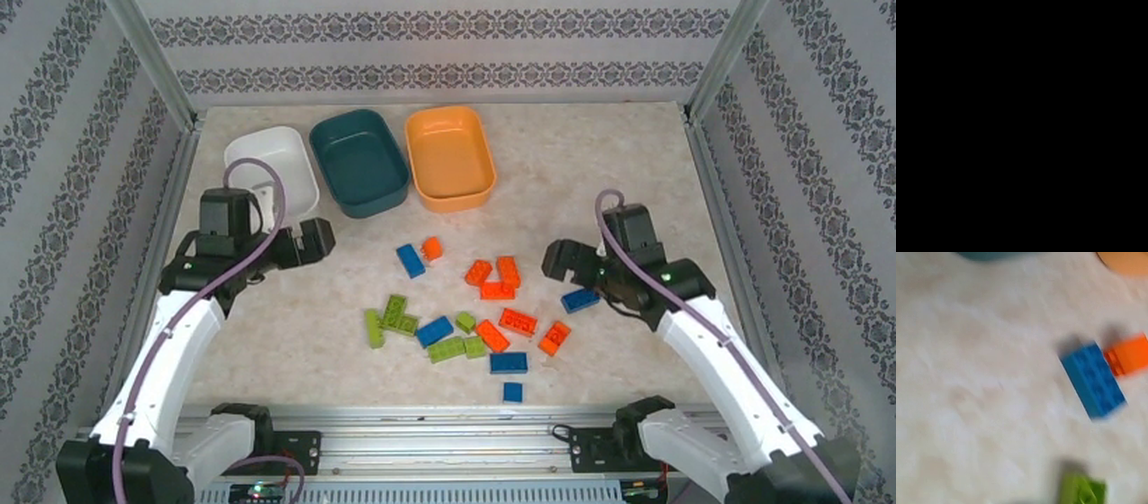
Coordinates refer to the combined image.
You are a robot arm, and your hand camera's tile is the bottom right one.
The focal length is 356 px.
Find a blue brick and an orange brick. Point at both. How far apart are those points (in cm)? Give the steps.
Blue brick: at (1092, 378), depth ≈ 30.9 cm
Orange brick: at (1131, 354), depth ≈ 32.8 cm
Offset across the image ≈ 4.5 cm
Depth offset = 32.8 - 30.9 = 1.9 cm
Total distance = sqrt(offset across the image^2 + depth offset^2) = sqrt(4.5^2 + 1.9^2) = 4.9 cm
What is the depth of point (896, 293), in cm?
27.9
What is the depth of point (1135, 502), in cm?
31.8
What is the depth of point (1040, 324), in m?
0.325
